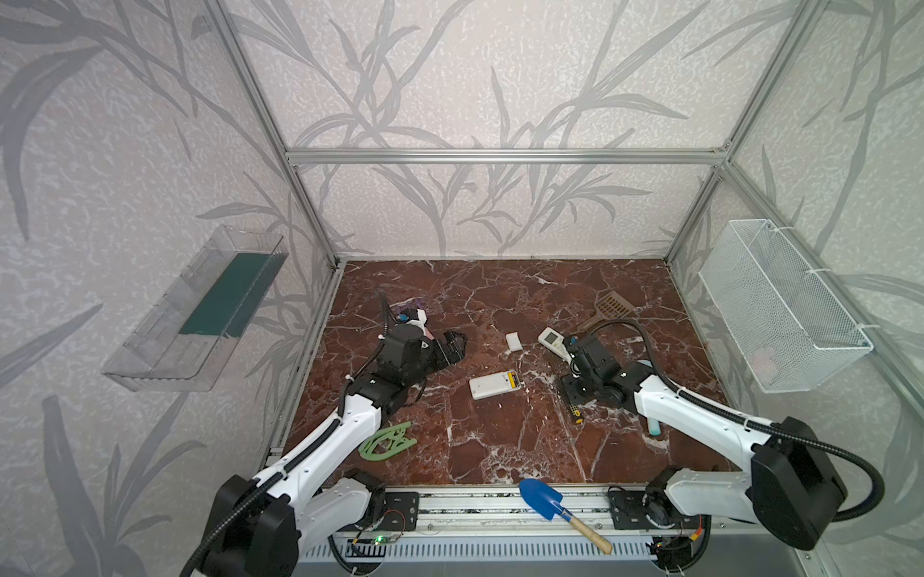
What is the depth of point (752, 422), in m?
0.465
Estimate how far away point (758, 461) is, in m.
0.419
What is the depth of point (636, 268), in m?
1.232
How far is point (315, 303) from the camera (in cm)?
118.8
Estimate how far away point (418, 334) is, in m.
0.650
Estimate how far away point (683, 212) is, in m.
1.155
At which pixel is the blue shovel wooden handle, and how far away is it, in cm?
(546, 499), 76.8 cm
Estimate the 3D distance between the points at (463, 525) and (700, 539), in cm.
48.5
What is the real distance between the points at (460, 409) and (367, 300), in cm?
47.7
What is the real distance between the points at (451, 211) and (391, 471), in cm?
75.9
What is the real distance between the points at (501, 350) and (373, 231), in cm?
59.6
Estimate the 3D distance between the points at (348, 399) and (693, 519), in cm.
74.5
